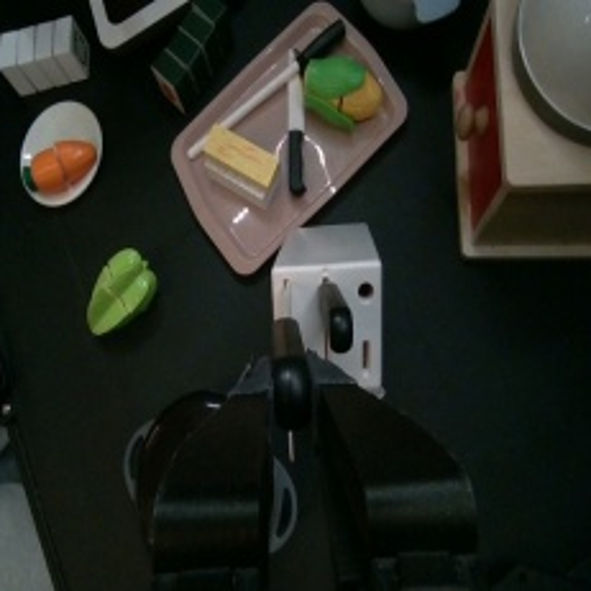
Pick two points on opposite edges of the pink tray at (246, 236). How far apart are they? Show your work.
Actual size ≈ 15.2 cm
Edges: (230, 84), (336, 191)
Apparent size = √((336 - 230)² + (191 - 84)²) = 151 px
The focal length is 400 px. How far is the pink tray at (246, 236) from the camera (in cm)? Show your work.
Depth = focal length × actual size / apparent size = 400 × 15.2 / 151 = 40.3 cm
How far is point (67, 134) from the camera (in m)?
0.48
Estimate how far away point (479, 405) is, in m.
0.34
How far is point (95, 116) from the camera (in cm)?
48.7
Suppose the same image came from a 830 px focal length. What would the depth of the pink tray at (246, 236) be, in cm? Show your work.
Depth = focal length × actual size / apparent size = 830 × 15.2 / 151 = 83.5 cm
